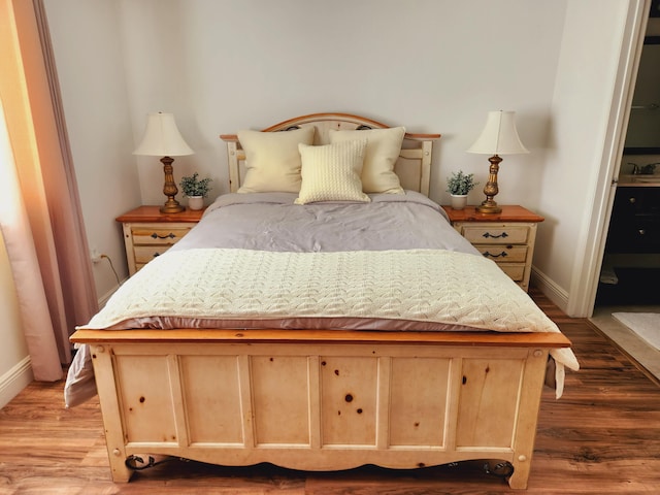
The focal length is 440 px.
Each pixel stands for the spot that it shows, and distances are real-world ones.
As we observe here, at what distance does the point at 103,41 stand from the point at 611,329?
369 cm

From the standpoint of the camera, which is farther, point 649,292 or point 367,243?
point 649,292

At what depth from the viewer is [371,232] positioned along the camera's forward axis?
2.11 m

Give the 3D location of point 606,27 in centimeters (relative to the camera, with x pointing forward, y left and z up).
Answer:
(256, -159, 127)

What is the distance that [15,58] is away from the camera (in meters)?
1.89

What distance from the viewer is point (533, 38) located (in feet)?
10.2

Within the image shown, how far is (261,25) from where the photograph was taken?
3098 mm

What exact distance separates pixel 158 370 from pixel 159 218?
1.70 m

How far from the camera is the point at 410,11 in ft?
10.1

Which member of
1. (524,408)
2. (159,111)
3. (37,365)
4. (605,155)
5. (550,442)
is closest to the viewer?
(524,408)

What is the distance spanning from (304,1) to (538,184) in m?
2.16

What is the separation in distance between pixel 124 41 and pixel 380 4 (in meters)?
1.80

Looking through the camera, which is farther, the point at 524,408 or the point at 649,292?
the point at 649,292

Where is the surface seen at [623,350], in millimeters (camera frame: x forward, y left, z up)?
(2514, -1659, -580)

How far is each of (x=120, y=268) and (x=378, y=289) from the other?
233 centimetres

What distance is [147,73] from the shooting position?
10.4 feet

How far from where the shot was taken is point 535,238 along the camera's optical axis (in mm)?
3342

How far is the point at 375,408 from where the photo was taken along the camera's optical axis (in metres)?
1.49

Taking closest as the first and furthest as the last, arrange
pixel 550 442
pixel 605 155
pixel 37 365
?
pixel 550 442, pixel 37 365, pixel 605 155

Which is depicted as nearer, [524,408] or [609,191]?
[524,408]

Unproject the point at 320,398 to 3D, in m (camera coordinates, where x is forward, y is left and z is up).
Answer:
(1.48, 0.03, -0.50)

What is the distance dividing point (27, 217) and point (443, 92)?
106 inches

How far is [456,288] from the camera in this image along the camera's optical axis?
4.84ft
